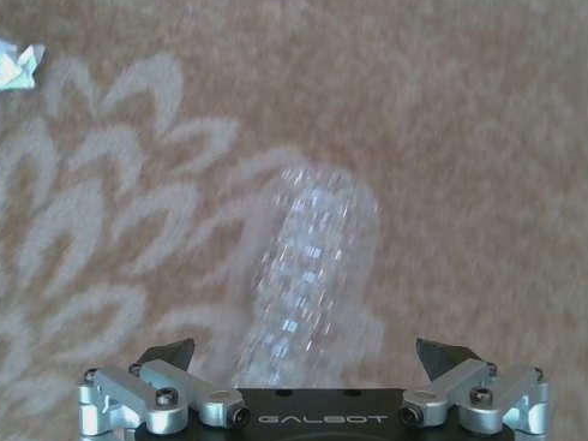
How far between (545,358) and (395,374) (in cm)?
8.5

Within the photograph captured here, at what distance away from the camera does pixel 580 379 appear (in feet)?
0.83

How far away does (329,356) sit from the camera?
0.24 m

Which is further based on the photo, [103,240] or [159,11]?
[159,11]

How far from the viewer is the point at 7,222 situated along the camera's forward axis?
24.5 cm

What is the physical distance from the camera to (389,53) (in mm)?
305

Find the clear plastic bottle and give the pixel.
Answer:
[307,279]

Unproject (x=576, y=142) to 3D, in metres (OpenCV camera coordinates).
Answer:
(0.178, -0.049, 0.300)

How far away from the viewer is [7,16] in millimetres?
281

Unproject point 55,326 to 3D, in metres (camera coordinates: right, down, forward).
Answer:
(-0.121, 0.054, 0.232)

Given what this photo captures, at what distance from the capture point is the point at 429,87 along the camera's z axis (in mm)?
300

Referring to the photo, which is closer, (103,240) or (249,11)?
(103,240)

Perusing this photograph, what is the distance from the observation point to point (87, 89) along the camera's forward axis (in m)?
0.27

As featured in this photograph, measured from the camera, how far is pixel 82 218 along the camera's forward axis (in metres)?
0.25

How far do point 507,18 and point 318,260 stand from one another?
0.21m

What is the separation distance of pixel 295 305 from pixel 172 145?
114 millimetres

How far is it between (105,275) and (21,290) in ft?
0.14

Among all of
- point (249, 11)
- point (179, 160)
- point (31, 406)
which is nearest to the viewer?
point (31, 406)
